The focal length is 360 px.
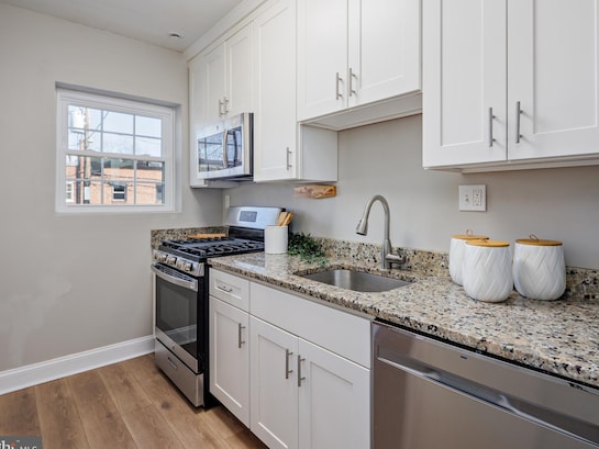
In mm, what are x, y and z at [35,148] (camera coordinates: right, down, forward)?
(-1771, -510, 2525)

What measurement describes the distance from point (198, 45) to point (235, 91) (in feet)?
2.46

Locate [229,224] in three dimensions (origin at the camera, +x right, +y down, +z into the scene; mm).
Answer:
(-592, 1, 3096)

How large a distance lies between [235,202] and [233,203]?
40 mm

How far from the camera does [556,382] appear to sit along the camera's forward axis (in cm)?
75

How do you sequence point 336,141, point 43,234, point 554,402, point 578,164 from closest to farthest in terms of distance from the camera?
1. point 554,402
2. point 578,164
3. point 336,141
4. point 43,234

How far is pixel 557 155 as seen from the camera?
1.01 m

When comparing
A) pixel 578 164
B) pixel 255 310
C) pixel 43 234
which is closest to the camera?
pixel 578 164

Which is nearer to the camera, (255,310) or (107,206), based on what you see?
(255,310)

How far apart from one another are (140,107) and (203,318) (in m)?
1.93

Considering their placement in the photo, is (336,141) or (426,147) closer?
(426,147)

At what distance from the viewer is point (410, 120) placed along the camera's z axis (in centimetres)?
176

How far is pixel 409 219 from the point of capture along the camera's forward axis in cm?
179

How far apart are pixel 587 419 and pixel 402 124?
142 cm

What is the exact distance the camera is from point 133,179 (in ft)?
9.93

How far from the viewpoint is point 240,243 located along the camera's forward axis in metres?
2.65

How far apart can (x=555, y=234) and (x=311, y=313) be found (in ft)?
3.16

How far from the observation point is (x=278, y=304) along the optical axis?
5.22 feet

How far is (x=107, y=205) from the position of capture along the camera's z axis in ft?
9.51

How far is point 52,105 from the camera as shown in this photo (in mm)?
2580

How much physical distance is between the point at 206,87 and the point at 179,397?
222cm

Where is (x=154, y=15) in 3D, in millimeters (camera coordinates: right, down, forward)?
(-965, -1397, 2471)

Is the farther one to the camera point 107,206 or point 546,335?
point 107,206
